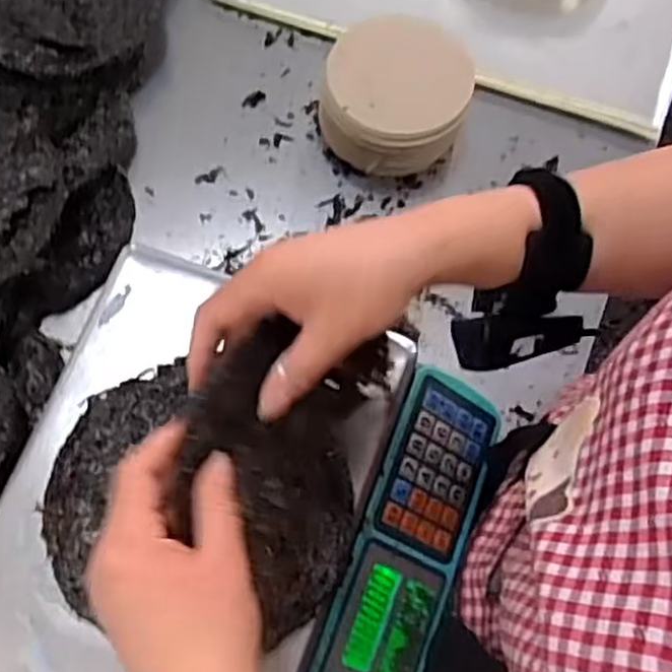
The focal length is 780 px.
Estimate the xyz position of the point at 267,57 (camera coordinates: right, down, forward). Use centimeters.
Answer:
(-7.6, -29.4, 84.1)

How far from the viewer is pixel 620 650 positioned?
0.236 meters

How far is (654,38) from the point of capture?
2.827 ft

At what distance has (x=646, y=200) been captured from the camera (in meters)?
0.422

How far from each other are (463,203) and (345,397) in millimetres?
119

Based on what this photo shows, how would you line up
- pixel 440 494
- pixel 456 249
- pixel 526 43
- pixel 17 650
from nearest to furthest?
1. pixel 456 249
2. pixel 17 650
3. pixel 440 494
4. pixel 526 43

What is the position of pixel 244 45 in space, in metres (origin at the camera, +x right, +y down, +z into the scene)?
(-0.102, -0.312, 0.851)

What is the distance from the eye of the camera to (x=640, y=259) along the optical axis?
0.426 metres

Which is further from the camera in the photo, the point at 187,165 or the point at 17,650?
the point at 187,165

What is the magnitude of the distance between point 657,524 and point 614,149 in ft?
2.126

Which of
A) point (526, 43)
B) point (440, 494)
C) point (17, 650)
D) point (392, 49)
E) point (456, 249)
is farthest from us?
point (526, 43)

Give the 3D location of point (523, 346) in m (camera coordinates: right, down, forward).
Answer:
(0.102, 0.007, 0.442)

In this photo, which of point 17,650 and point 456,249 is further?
point 17,650

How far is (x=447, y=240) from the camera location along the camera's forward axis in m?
0.395

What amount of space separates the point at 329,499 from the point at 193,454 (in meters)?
0.153

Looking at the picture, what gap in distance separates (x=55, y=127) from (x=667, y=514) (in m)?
0.672

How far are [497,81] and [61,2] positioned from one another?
0.451 m

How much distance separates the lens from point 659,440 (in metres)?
0.261

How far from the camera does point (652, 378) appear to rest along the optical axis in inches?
11.02

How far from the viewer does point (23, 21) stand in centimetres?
76.9

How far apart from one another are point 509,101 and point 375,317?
0.519m

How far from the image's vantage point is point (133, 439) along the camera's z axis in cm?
51.8
